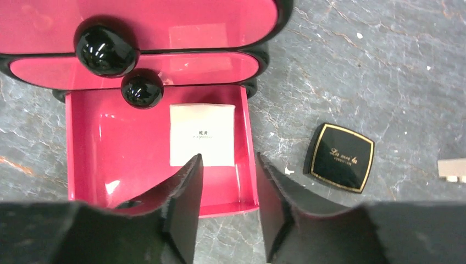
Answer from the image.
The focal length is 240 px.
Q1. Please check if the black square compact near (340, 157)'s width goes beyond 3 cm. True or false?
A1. true

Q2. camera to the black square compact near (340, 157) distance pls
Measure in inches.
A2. It's 10.1 in away.

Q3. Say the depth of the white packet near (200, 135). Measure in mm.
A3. The camera is 214 mm from the white packet near (200, 135).

